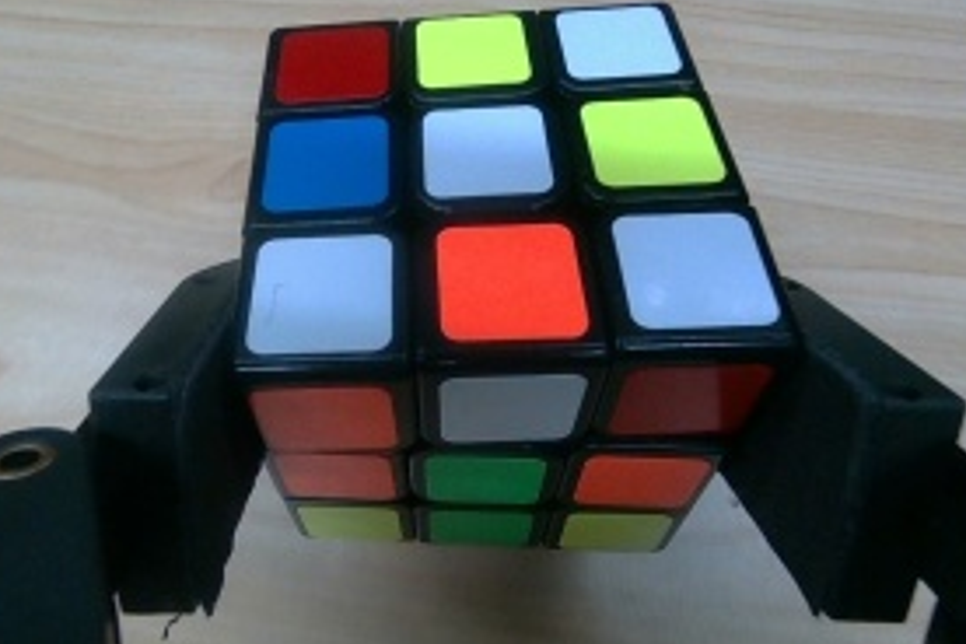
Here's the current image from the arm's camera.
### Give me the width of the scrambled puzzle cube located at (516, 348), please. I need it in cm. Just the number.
5.3

